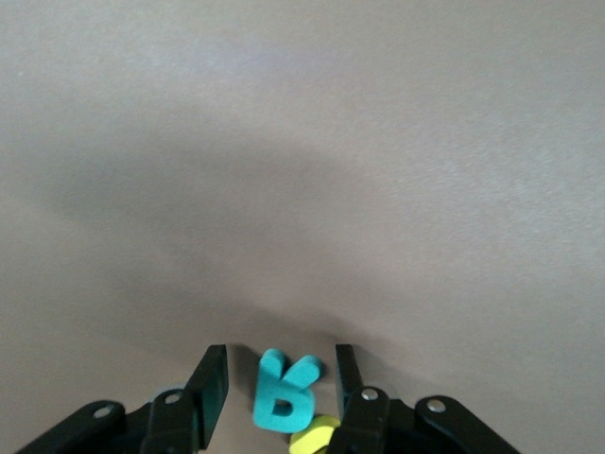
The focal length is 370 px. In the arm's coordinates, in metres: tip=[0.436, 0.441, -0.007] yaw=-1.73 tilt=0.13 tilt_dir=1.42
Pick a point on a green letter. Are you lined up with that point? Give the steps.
Green letter: pixel (283, 395)
Where the gripper would land: (280, 361)
Gap right in the picture ≈ 0.004 m
Gap up in the picture ≈ -0.011 m
Picture right, in the arm's axes = (cos(yaw), sin(yaw)) = (cos(-1.73), sin(-1.73)) = (-0.159, -0.987)
Picture up, in the arm's axes = (-sin(yaw), cos(yaw)) = (0.987, -0.159)
Move = gap right * picture right + gap up * picture up = 0.004 * (-0.159, -0.987) + (-0.011) * (0.987, -0.159) = (-0.011, -0.002) m
New position = tip + move = (0.436, 0.441) + (-0.011, -0.002) = (0.425, 0.439) m
Length of the move = sqrt((-0.011)^2 + (-0.002)^2) = 0.011 m
Lined up (within 0.02 m)? 0.011 < 0.02, so yes
